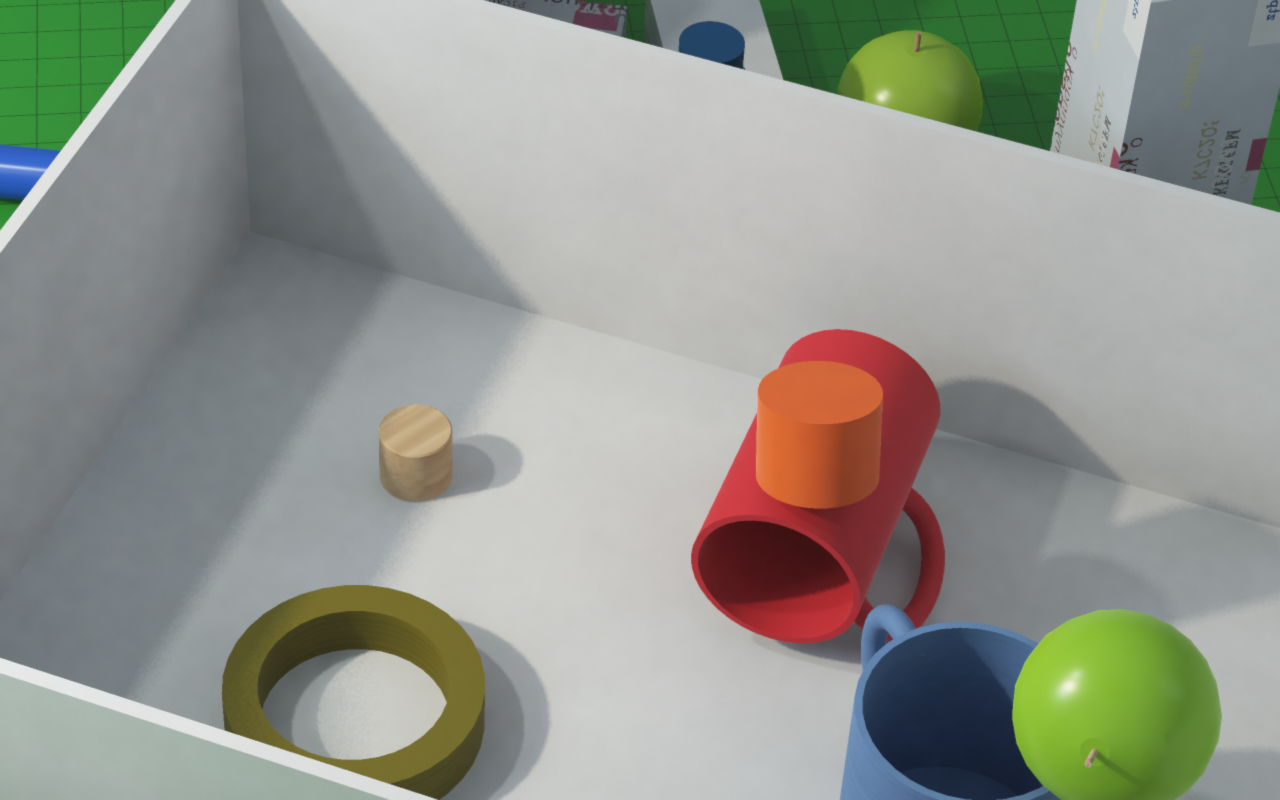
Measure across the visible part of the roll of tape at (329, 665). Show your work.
Real size: about 10.5 cm
Edges: (240, 637), (484, 716)
Apparent size = sqrt((484 - 240)^2 + (716 - 637)^2) = 256 px
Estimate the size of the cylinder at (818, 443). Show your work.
Real size: about 6.0 cm
Edges: (817, 507), (820, 361)
Apparent size = sqrt((820 - 817)^2 + (507 - 361)^2) = 146 px
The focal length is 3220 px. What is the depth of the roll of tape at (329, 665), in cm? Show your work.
Distance = focal length * real size / apparent size = 3220 * 10.5 / 256 = 132.1 cm
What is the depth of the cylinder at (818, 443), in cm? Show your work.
Distance = focal length * real size / apparent size = 3220 * 6.0 / 146 = 132.3 cm
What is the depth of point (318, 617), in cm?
129.9
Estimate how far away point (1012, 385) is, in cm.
138.8
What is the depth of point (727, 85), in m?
1.330
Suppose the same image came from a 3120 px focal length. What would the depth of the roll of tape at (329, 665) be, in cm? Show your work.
Distance = focal length * real size / apparent size = 3120 * 10.5 / 256 = 128.0 cm
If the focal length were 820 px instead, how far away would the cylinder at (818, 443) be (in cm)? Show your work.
Distance = focal length * real size / apparent size = 820 * 6.0 / 146 = 33.7 cm
